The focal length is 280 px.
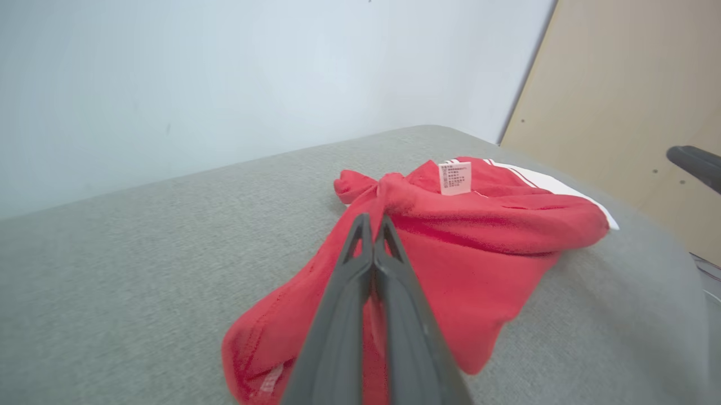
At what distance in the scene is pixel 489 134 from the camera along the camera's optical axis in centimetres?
117.6

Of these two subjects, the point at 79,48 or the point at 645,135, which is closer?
the point at 79,48

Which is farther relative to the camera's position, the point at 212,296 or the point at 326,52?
the point at 326,52

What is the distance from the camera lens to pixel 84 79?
0.332m

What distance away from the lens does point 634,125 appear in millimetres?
736

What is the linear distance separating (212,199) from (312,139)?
0.382m

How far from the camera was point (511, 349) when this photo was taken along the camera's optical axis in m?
0.180

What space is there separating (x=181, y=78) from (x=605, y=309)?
0.594 metres

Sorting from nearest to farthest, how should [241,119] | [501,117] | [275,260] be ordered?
[275,260]
[241,119]
[501,117]

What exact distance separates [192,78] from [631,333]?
0.609 meters

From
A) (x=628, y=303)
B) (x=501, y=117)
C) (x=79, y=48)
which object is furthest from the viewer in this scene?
(x=501, y=117)

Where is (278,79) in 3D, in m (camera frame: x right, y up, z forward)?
(-0.157, 0.250, 0.499)

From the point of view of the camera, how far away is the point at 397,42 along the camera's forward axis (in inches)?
24.66

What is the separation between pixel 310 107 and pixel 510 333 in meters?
0.535

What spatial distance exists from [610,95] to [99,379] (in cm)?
117.6

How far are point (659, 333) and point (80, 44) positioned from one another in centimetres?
68.7

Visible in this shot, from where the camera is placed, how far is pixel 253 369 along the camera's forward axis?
13.7 centimetres

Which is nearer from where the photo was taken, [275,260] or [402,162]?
[275,260]

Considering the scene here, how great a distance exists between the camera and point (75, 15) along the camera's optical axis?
297 mm

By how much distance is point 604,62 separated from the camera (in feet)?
2.587

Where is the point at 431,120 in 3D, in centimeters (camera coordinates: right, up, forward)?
(21.8, 29.7, 86.3)

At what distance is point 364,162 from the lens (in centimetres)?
38.4

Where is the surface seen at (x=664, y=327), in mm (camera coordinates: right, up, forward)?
(262, -99, 222)
